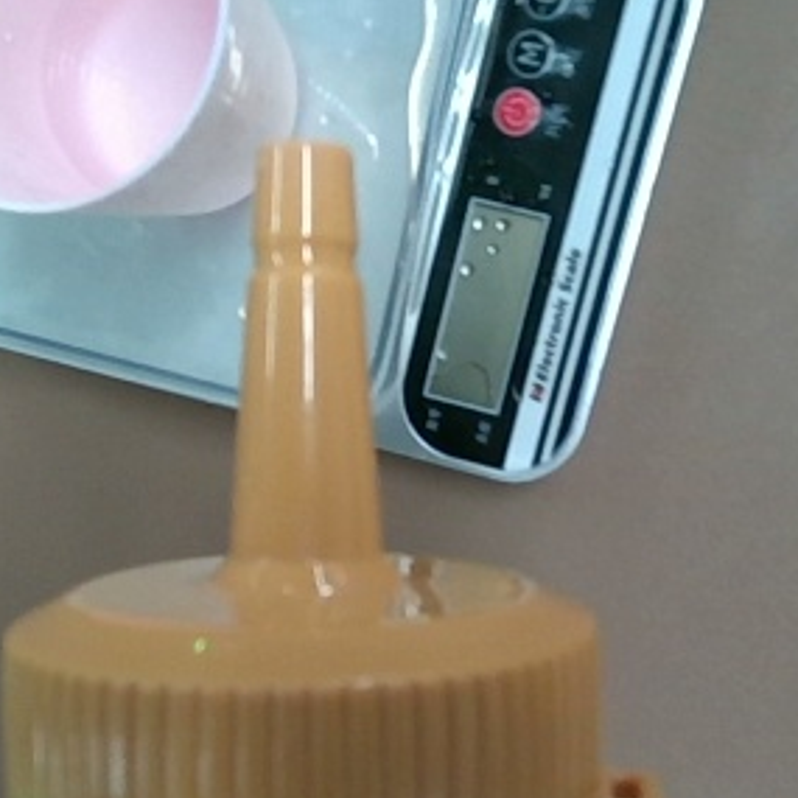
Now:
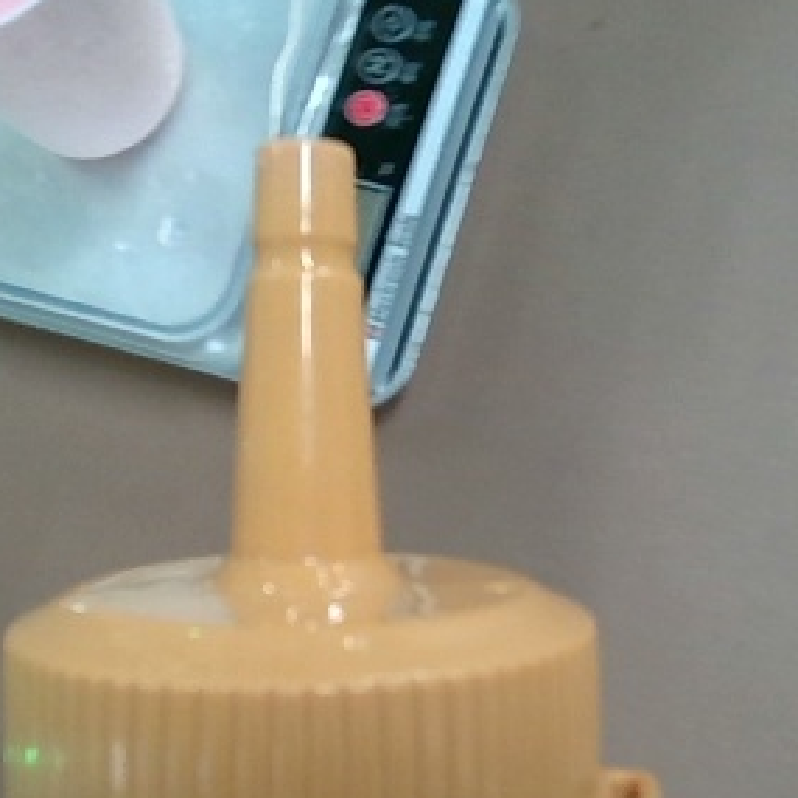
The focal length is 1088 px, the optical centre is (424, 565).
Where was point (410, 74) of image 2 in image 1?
[569, 64]
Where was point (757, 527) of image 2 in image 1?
out of view
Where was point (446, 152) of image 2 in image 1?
[619, 166]
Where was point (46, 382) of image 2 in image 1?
[162, 428]
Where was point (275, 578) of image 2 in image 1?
moved
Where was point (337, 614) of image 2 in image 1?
moved
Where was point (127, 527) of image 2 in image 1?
hidden
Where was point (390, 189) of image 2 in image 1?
[549, 217]
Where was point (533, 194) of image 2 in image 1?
[714, 195]
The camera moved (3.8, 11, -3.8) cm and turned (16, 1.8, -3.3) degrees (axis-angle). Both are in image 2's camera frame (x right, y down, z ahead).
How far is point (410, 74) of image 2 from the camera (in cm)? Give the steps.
Same point in image 1: (569, 64)
Lens distortion: small
Without the rotation = (569, 64) rotated by (-16, -1.8, 3.3) degrees = (542, 406)
Disparity in y = 406 - 74 = 332 px
Pixels from centre = 406 - 565 = -159 px
Depth = (focal length · move down - pixels from centre · move ahead) / disparity = (1088 · 11 - (-159) · (-3.8)) / 332 = (11968 - 604.2) / 332 = 11363.8 / 332 = 34.2 cm
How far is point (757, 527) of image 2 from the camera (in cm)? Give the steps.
Same point in image 1: out of view, so can't triangulate
Depth by eye ≈ 33.5 cm
